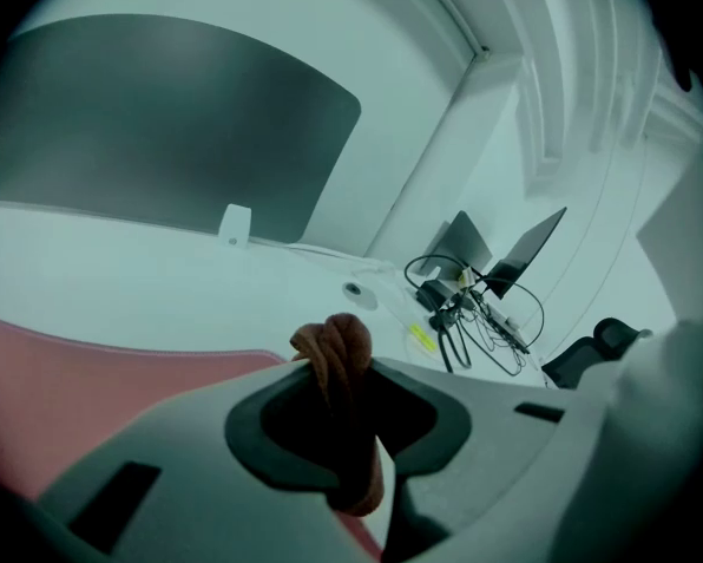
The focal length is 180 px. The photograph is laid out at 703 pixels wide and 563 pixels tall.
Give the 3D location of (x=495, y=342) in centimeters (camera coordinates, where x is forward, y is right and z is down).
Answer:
(45.3, 44.5, 19.2)

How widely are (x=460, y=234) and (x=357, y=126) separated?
474 millimetres

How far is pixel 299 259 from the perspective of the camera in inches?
12.09

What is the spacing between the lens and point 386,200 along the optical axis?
2.081 ft

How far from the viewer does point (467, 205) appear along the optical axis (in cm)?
56.5

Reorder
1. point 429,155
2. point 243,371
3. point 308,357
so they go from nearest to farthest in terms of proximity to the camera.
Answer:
point 308,357, point 243,371, point 429,155

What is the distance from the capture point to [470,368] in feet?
0.93

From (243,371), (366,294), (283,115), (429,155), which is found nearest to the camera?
(243,371)

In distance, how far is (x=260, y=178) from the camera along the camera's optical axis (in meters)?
0.18

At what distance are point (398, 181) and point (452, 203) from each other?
216mm

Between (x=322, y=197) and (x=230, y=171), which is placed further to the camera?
(x=322, y=197)

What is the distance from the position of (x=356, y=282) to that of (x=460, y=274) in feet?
2.42

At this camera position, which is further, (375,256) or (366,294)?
(375,256)

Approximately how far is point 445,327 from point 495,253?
1348 millimetres

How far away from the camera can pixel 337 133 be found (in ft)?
0.62

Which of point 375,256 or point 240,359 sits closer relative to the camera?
point 240,359

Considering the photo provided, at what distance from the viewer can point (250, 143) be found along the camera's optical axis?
5.96 inches

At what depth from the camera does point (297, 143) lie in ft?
0.58

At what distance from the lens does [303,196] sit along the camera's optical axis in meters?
0.23

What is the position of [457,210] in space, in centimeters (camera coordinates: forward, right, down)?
(53.8, 36.5, -24.1)

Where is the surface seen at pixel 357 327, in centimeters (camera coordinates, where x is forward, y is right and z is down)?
(10.7, 0.4, 2.8)

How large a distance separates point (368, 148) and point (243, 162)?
0.45 m
